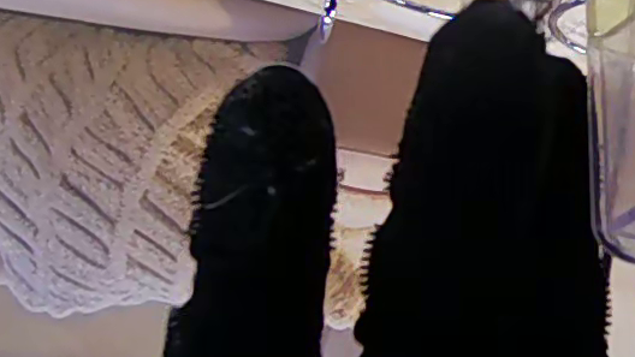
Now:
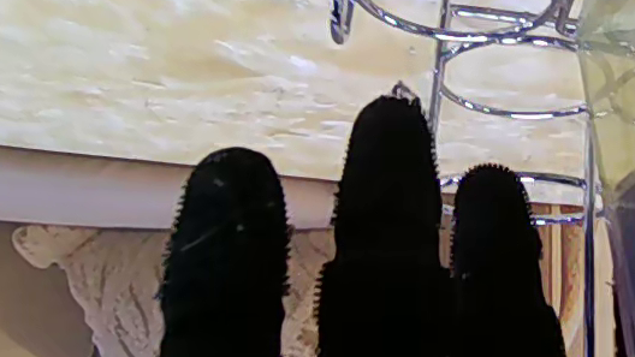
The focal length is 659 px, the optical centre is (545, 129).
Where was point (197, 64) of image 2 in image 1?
out of view
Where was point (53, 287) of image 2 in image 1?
out of view
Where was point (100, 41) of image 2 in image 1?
out of view
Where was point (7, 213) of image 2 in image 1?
out of view
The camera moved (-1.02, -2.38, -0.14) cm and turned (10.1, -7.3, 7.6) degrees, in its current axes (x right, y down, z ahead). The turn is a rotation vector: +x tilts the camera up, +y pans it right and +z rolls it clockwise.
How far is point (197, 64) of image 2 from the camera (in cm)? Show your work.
Match in image 1: out of view, so can't triangulate
Depth: about 29.5 cm
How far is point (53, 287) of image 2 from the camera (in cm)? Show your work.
Match in image 1: out of view, so can't triangulate
Depth: about 37.9 cm
